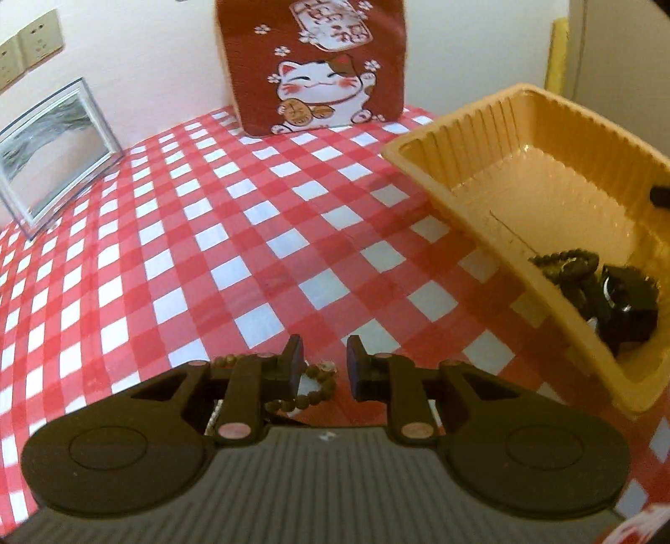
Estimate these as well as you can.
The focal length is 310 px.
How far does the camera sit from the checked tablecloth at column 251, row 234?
10.2 inches
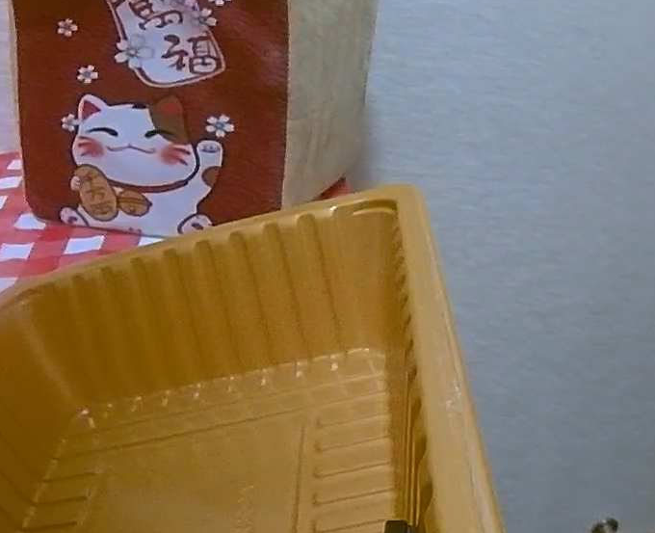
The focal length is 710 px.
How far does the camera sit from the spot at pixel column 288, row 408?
11.2 inches
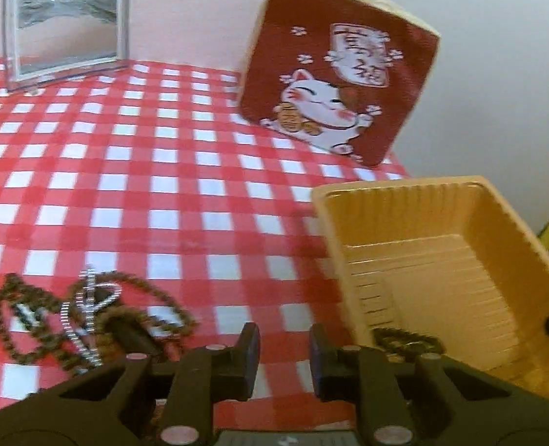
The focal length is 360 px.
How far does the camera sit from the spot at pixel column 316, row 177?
17.6 inches
